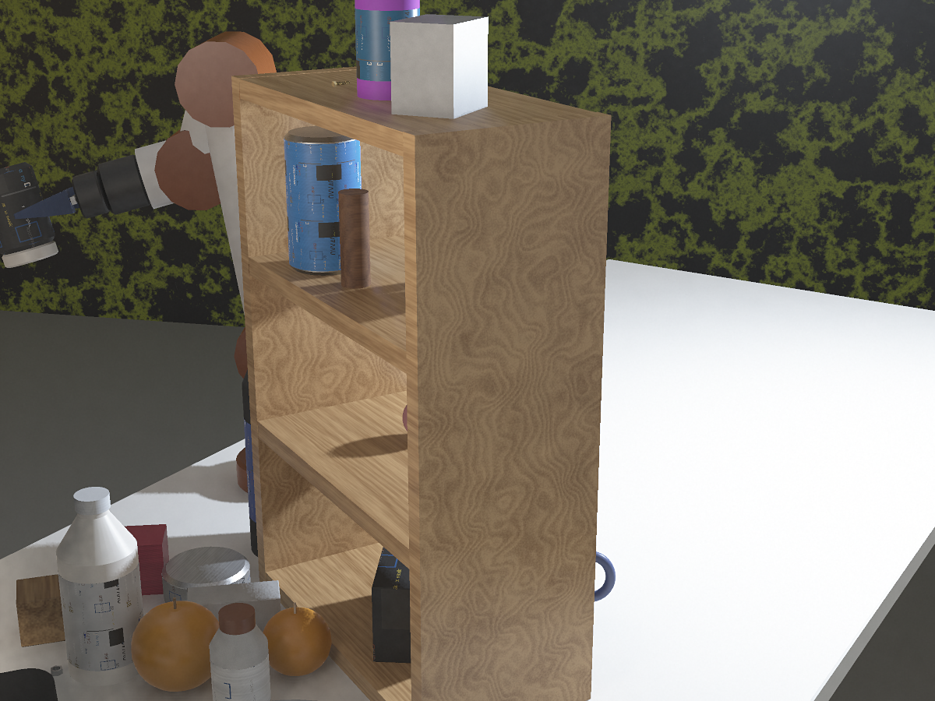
The distance of the block at <439, 65> from the bottle at <239, 656> is about 50 cm.
The range from the camera to the block at <439, 65> is 100 cm.
The can at <316, 195> sits 118 cm from the camera.
The vector from the can at <316, 195> to the cube at <40, 611> has a length of 46 cm.
Between the bottle at <239, 656> and the spot at <293, 61>, the object deeper in the scene is the spot at <293, 61>.
From the look of it, the cube at <40, 611> is 126 cm from the camera.
Along the camera's viewing axis, the spot at <545, 624> is 114 cm out.
Between the spot at <409, 498> and the spot at <717, 381>, the more distant from the lens is the spot at <717, 381>.
